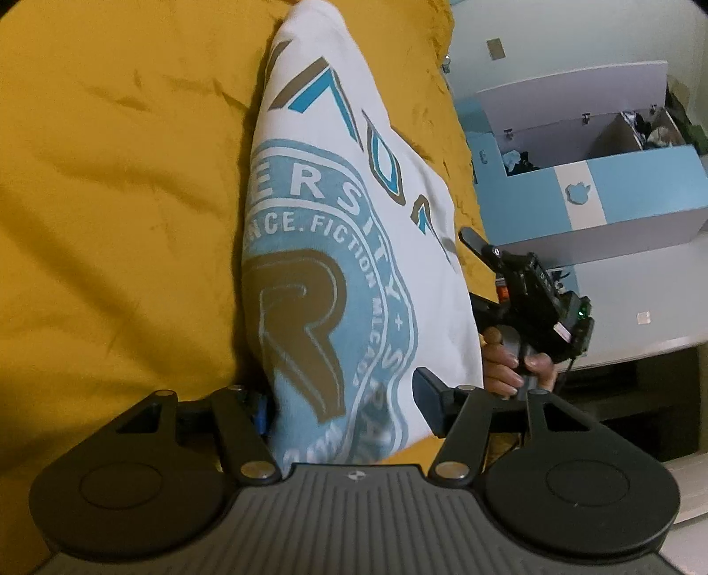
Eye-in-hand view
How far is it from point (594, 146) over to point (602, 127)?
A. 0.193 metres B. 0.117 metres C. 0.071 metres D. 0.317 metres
A.
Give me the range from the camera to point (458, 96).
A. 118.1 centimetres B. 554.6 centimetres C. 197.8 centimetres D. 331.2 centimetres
C.
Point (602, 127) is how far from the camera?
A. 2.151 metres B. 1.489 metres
B.
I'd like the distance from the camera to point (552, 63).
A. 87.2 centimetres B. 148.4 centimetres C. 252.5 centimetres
B.
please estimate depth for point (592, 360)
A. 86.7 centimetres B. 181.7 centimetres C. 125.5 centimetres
B.
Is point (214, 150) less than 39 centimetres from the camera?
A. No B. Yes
B.
